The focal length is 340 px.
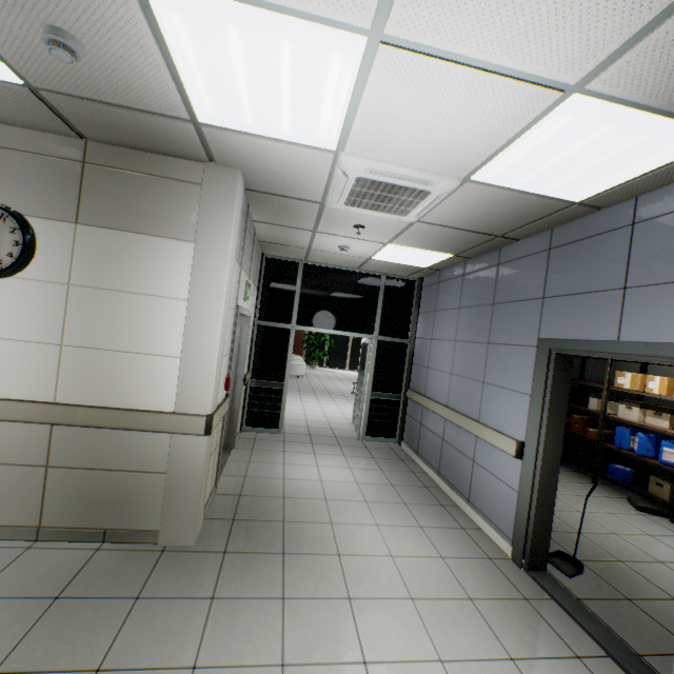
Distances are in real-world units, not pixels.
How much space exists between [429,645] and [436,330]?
4.15 meters

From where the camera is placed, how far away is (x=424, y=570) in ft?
9.81

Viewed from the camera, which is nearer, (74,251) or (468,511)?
(74,251)

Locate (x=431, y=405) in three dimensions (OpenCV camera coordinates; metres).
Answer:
(1.49, 1.09, 5.34)

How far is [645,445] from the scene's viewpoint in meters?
5.11

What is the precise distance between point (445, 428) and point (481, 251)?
252 centimetres

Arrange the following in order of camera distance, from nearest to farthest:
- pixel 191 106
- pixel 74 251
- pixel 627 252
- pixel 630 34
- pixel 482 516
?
pixel 630 34, pixel 191 106, pixel 627 252, pixel 74 251, pixel 482 516

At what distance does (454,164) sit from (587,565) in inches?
158

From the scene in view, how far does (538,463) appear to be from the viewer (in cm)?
315

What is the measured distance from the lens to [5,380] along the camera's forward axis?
8.86 feet

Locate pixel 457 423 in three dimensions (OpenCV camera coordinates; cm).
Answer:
(162, 116, 452)

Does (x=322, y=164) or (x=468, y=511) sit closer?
(x=322, y=164)

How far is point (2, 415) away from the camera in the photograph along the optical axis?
2658mm

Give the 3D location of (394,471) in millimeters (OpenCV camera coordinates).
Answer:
(885, 2070, 5195)

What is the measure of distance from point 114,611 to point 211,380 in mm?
1628

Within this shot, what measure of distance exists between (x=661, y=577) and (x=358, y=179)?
4773mm

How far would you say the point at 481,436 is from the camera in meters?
3.96

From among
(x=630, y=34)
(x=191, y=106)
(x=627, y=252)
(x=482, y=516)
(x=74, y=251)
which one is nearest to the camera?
(x=630, y=34)

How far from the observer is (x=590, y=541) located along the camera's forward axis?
383 cm

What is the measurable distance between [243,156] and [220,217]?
531 mm

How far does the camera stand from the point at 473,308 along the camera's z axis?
4.59 metres

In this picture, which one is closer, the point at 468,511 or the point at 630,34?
the point at 630,34

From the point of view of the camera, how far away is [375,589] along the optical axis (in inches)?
106
